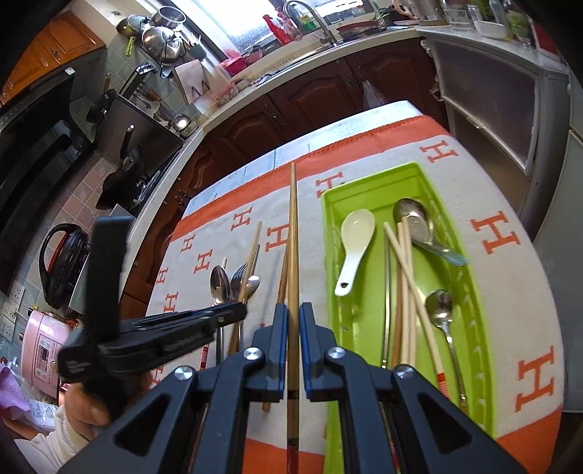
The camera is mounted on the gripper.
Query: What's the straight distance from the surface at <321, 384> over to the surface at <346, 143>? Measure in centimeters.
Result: 38.6
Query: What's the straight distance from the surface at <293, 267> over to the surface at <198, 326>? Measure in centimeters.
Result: 7.2
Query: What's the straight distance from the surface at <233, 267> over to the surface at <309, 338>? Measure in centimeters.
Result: 26.8
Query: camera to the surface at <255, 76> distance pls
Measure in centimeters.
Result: 105.9
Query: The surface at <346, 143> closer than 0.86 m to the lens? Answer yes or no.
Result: Yes.
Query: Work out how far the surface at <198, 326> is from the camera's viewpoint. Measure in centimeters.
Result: 12.4
